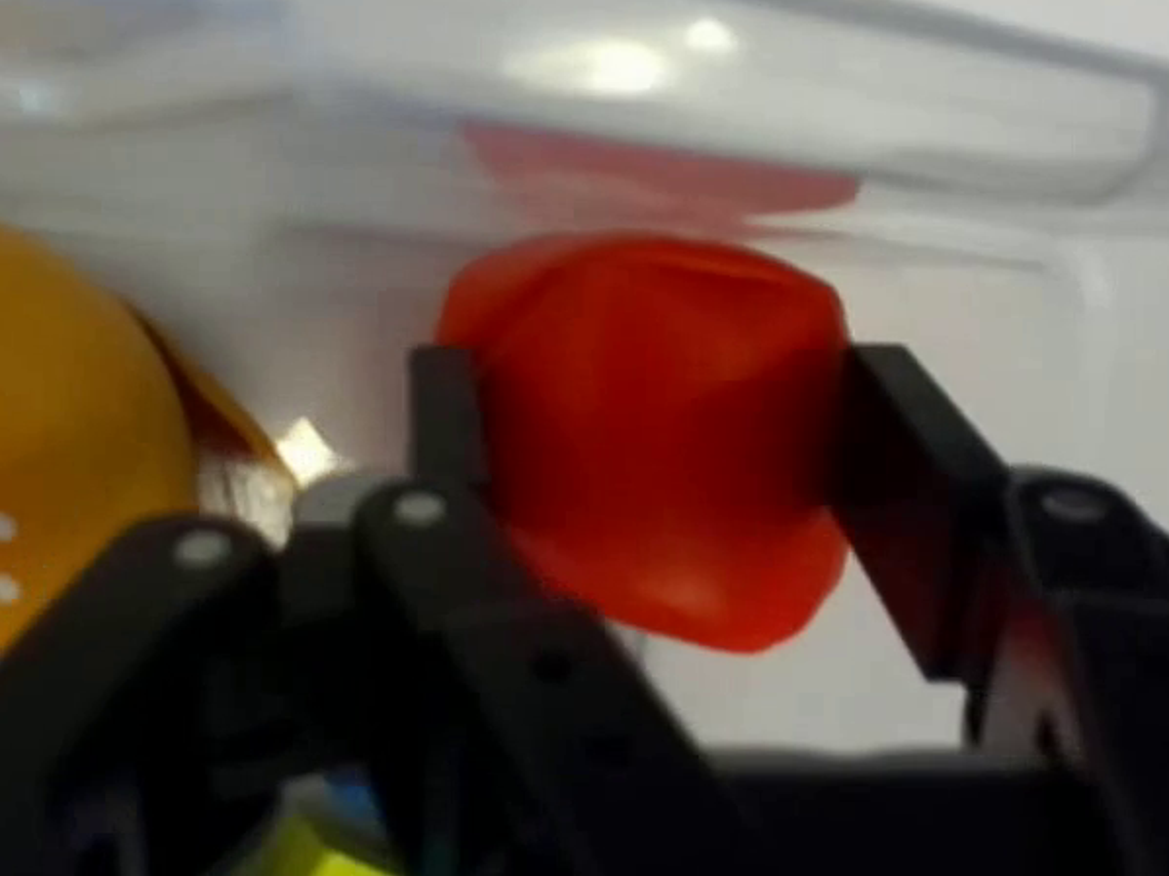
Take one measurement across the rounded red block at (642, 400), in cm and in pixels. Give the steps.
Actual span ≈ 4.4 cm
Edge pixels: (642, 235), (642, 631)
Span in pixels = 631 - 235 = 396 px
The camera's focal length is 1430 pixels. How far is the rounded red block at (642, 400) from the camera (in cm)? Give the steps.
Distance = focal length × actual span / span in pixels = 1430 × 4.4 / 396 = 15.9 cm
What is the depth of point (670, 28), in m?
0.08
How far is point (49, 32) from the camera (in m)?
0.09
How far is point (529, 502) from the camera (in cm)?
15.8
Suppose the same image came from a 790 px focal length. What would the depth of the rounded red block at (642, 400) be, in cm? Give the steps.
Distance = focal length × actual span / span in pixels = 790 × 4.4 / 396 = 8.8 cm
